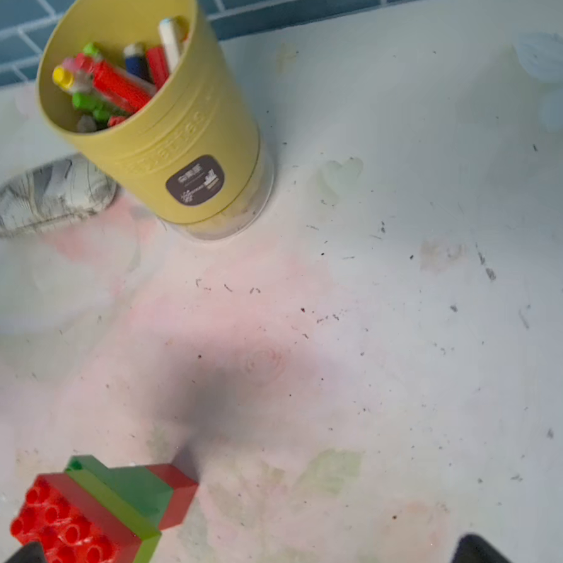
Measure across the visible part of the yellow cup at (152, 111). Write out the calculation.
Physical size ≈ 10.8 cm
Opposite edges: (76, 147), (231, 75)
Size in the image = sqrt((231 - 76)^2 + (147 - 75)^2) = 171 px
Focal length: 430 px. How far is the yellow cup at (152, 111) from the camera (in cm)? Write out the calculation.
Depth = focal length * physical size / size in the image = 430 * 10.8 / 171 = 27.2 cm
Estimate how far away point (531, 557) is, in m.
0.255
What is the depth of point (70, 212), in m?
0.436
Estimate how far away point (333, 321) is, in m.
0.335
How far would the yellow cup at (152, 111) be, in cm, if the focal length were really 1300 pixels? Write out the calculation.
Depth = focal length * physical size / size in the image = 1300 * 10.8 / 171 = 82.1 cm
